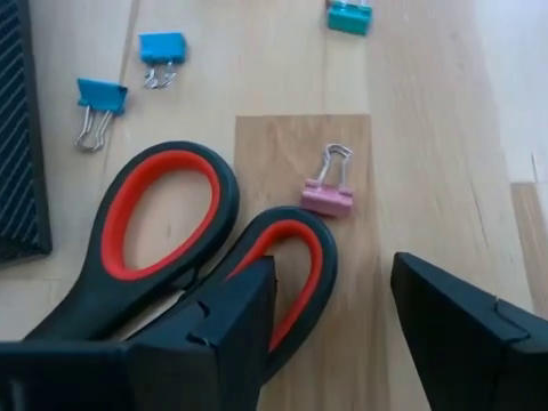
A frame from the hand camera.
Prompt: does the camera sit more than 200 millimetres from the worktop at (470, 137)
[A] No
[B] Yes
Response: A

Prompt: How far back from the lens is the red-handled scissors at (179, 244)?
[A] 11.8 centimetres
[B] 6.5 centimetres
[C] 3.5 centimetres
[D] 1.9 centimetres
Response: A

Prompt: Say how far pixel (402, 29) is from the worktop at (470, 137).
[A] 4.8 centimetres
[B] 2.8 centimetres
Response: A

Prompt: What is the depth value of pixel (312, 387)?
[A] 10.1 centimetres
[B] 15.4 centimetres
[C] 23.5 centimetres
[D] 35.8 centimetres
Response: A

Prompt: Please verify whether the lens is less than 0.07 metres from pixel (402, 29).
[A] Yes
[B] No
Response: B

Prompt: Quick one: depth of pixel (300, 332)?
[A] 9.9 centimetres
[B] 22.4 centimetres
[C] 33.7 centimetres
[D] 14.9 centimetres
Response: A

